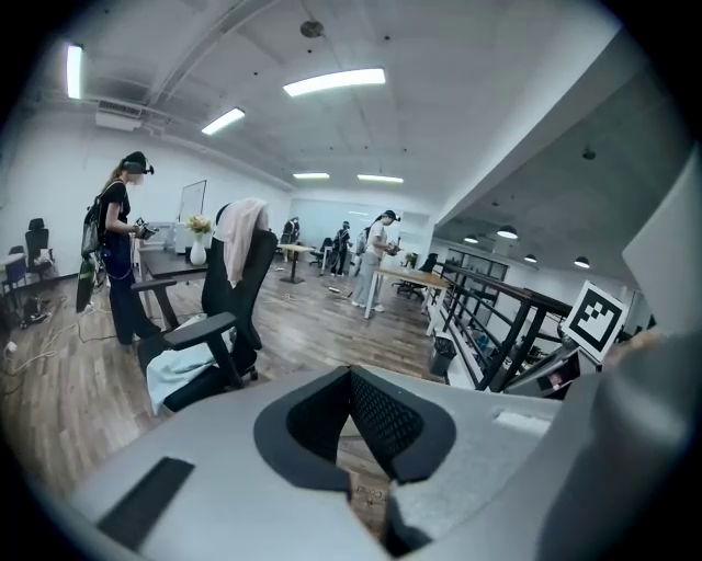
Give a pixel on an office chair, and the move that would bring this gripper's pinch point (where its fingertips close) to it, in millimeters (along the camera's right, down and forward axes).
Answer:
(213, 341), offset (-453, 134, 328)

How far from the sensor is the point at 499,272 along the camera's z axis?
586.2 cm

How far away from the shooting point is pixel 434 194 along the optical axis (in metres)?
4.31

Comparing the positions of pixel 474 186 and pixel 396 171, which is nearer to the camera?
pixel 474 186

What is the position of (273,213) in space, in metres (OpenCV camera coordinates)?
(-2.592, -2.427, 5.130)

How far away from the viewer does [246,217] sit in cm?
63.3

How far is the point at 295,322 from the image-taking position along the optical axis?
191.8 centimetres

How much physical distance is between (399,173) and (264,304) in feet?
17.12

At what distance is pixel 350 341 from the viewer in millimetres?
1771

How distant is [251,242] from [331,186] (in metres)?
5.46

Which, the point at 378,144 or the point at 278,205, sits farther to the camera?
the point at 278,205

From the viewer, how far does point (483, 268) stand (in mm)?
5967

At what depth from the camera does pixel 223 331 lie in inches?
17.65

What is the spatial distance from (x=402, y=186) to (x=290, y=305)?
4.70 metres

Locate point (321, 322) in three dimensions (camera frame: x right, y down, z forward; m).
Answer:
(-0.350, 0.488, 2.042)

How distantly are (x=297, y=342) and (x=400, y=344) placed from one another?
117.3 centimetres

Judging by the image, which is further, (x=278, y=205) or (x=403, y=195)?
(x=278, y=205)

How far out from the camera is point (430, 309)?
302.7 centimetres
